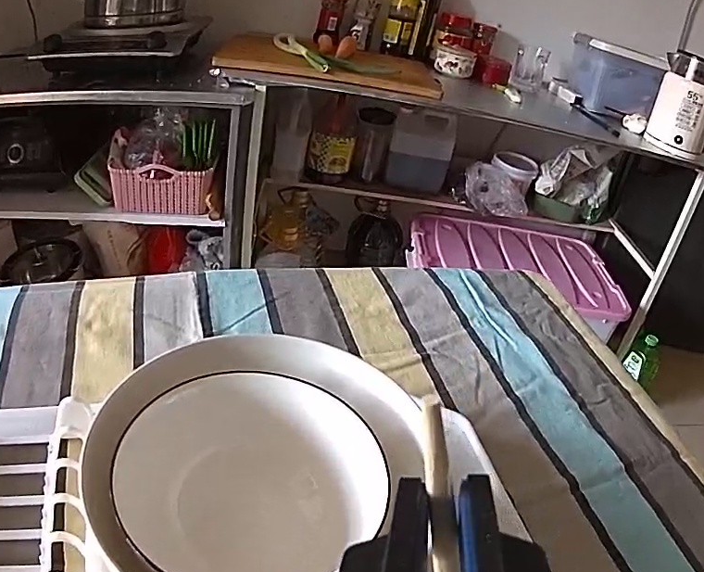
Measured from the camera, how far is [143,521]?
202 millimetres

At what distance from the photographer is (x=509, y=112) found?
42.44 inches

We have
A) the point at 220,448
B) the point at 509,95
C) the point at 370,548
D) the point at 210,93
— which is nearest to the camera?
the point at 370,548

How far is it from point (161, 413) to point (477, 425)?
0.213 meters

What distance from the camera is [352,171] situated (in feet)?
4.810

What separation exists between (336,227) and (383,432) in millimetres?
1354

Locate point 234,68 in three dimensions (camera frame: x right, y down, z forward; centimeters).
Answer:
(-22.4, -40.0, 98.4)

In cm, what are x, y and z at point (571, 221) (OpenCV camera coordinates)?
(59.9, -18.9, 149.2)

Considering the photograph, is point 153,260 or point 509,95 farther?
point 153,260

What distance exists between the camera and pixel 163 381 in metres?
0.255

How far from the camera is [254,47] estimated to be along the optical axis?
1.122m

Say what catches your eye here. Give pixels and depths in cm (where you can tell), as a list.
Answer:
- bowl (245, 488): 24.5 cm
- chopstick (438, 498)
- striped worktop (541, 377): 41.5 cm

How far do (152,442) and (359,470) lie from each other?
93 millimetres

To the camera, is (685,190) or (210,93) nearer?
(210,93)

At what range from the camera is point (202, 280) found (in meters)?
0.455

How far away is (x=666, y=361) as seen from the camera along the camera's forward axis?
1.672 metres

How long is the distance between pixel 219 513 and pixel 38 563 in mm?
110

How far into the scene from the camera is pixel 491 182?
1.451 metres
